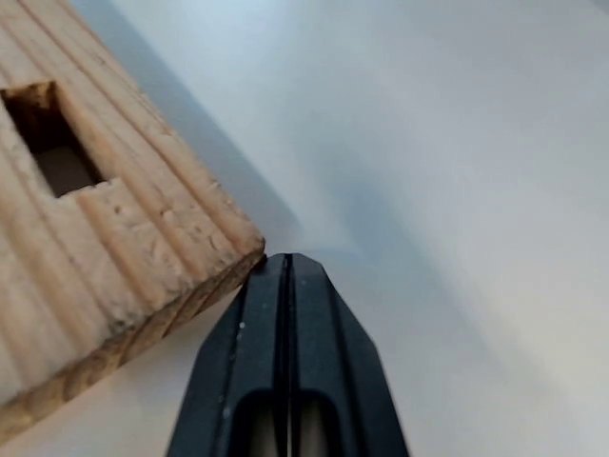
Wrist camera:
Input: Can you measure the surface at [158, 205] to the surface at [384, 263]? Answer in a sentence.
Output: The actual distance between the surface at [158, 205] and the surface at [384, 263] is close to 0.074 m.
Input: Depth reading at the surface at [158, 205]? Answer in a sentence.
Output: The surface at [158, 205] sits 0.077 m from the camera.
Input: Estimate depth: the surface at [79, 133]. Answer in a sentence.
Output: The camera sees the surface at [79, 133] at a depth of 0.087 m.
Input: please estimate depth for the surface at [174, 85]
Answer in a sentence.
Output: Seen from the camera, the surface at [174, 85] lies at a depth of 0.115 m.
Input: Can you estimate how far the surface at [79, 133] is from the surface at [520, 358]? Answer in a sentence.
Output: The estimated distance from the surface at [79, 133] to the surface at [520, 358] is 0.156 m.
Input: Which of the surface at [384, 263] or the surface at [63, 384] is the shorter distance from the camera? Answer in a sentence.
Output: Of the surface at [384, 263] and the surface at [63, 384], the one in front from the camera's view is the surface at [63, 384].
